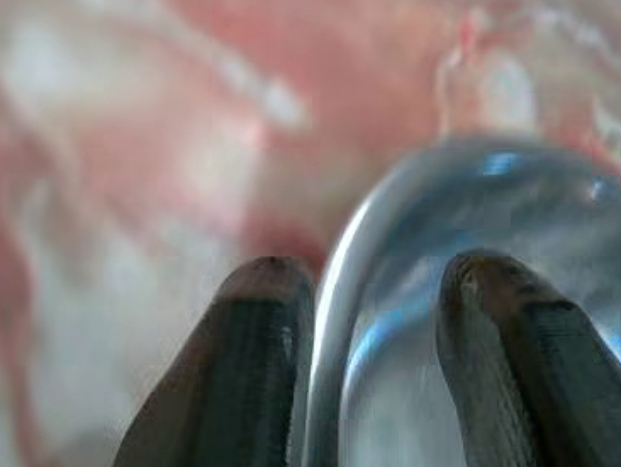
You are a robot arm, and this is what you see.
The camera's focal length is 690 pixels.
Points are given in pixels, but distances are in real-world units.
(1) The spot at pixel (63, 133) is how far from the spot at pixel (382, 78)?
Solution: about 11.6 centimetres
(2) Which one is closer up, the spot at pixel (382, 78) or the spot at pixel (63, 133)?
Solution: the spot at pixel (63, 133)
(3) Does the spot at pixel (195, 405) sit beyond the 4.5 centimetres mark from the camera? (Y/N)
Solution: Y
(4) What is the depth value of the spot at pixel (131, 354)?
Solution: about 13.7 centimetres
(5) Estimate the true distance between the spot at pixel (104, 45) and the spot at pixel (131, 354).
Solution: about 8.3 centimetres
